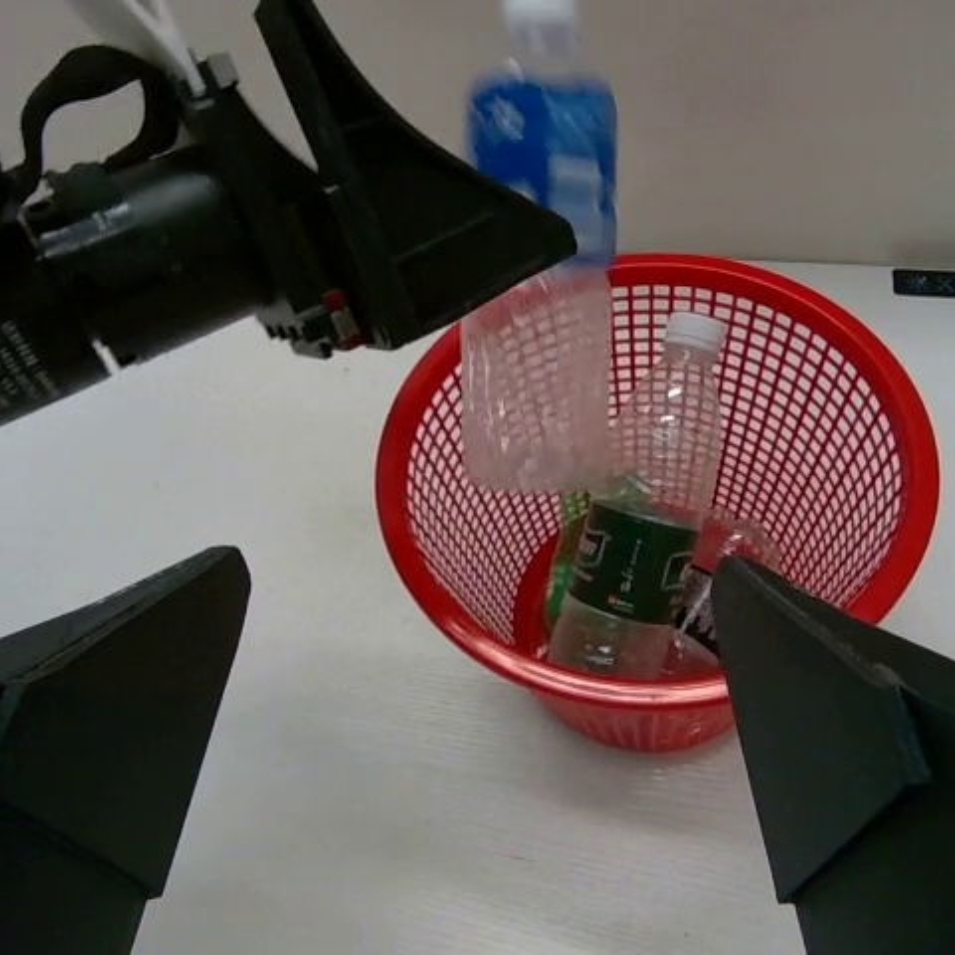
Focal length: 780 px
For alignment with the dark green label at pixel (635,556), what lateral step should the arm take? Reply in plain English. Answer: Should be 70 millimetres to the right.
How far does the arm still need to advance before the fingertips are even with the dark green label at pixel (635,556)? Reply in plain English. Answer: The dark green label at pixel (635,556): 147 millimetres.
